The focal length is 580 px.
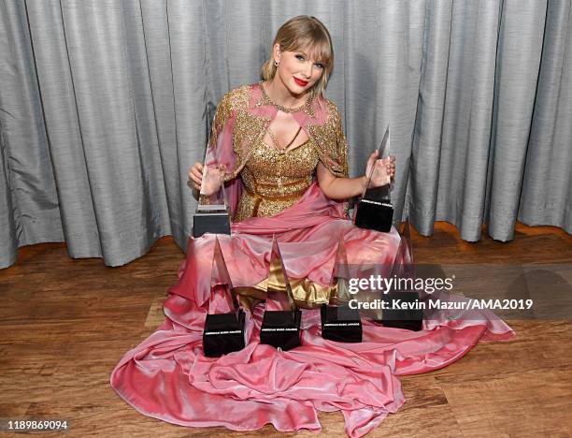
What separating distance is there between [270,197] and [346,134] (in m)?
0.58

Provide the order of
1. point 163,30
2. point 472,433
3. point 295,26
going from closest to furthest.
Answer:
point 472,433 < point 295,26 < point 163,30

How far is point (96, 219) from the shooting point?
2363 mm

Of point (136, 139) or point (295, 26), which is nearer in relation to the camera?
point (295, 26)

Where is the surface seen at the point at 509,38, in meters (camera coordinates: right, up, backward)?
(0.87, 0.70, -2.24)

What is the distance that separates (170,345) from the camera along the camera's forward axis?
71.9 inches

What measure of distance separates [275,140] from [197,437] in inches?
38.8

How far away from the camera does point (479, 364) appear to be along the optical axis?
179cm

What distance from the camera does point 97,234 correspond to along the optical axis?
2473 mm

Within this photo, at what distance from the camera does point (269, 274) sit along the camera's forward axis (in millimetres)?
1831

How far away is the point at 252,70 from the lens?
227 cm

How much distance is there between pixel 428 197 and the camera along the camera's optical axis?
8.19 ft

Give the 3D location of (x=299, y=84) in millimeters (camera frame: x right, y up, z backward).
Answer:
(44, 438, -1883)

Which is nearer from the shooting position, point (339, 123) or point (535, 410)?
point (535, 410)

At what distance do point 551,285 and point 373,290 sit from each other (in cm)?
78

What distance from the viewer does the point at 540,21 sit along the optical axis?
7.22ft

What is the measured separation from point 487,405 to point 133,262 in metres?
1.51

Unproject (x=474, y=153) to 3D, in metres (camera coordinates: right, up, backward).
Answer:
(0.78, 0.27, -2.40)

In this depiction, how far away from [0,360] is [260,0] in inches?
61.5

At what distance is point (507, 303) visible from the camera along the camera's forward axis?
2117 millimetres

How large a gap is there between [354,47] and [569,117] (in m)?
0.97

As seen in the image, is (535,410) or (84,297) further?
(84,297)

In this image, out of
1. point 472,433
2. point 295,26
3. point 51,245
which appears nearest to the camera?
point 472,433
